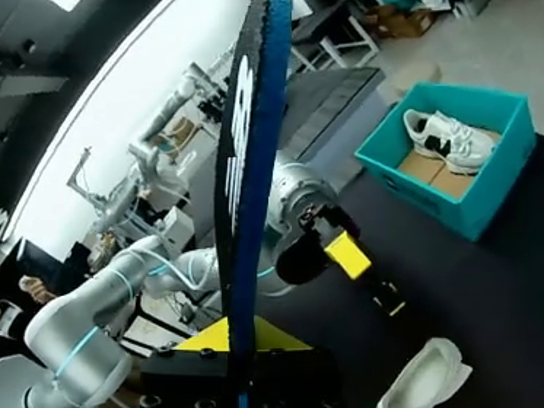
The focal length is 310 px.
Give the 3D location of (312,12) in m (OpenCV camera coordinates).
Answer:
(0.688, -2.940, 4.036)

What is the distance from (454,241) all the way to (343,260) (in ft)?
1.475

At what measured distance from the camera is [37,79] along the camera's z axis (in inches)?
106.55

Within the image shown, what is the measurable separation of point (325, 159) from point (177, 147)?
3.472 m

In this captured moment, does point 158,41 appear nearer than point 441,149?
No

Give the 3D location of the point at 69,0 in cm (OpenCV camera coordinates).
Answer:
(-139.2, -146.4, 145.5)

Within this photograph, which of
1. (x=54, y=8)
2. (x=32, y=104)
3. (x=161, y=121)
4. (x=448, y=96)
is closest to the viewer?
(x=448, y=96)

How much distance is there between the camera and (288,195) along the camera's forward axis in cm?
43.3

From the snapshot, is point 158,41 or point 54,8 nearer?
point 54,8

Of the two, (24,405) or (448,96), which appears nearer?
(24,405)

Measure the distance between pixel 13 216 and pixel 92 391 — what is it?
18.322 ft

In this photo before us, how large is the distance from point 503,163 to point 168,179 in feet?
14.008

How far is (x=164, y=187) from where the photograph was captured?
423.9cm

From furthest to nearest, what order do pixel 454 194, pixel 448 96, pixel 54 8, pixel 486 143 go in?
pixel 54 8 → pixel 448 96 → pixel 454 194 → pixel 486 143

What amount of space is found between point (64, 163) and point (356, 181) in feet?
15.978

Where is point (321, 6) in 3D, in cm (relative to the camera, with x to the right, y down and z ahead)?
(79.5, -291.2, 382.6)

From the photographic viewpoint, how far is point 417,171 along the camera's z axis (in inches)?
30.08

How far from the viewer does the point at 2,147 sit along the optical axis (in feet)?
11.744

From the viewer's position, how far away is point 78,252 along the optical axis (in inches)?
182.69

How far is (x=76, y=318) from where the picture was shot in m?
0.404

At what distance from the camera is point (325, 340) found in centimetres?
66.2

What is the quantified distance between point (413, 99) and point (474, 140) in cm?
24.7

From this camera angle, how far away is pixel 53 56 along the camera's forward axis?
3.273 m
